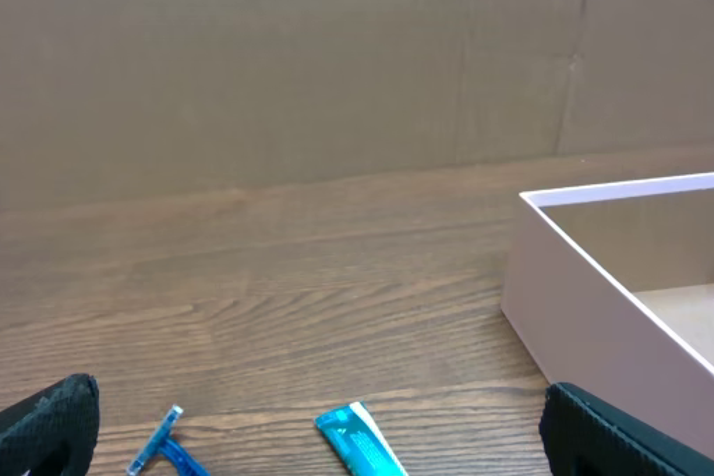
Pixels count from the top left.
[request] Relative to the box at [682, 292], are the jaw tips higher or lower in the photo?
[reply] lower
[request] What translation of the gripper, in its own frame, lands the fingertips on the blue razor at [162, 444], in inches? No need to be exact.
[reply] 4 in to the left, 6 in down, 5 in forward
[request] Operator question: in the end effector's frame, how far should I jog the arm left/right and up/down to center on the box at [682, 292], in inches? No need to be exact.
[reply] 11 in to the right, 5 in down
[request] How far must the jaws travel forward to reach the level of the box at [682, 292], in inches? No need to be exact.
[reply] 9 in
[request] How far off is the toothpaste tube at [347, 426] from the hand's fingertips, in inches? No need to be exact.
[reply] 8 in
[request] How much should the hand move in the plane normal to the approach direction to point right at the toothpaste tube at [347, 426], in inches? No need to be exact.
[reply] 1 in to the right, 6 in down
